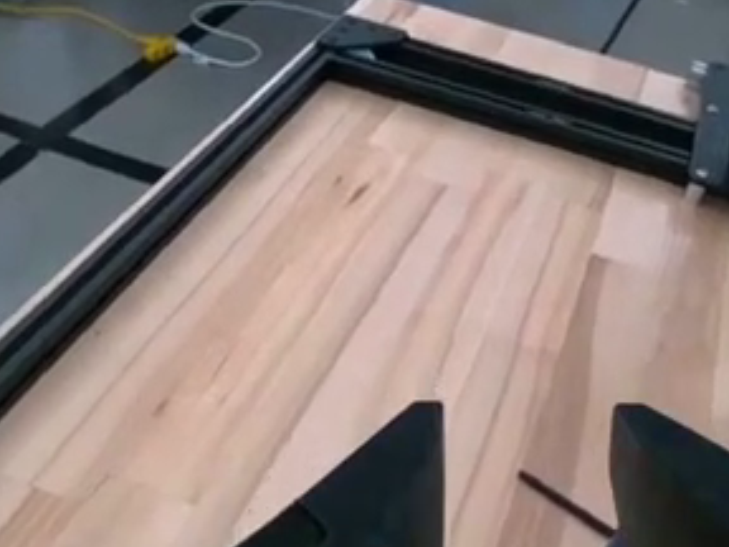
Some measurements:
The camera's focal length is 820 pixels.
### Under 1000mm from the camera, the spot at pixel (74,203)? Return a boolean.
false

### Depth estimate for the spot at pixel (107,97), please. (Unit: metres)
2.198m

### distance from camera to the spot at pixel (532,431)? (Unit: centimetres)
43.2cm

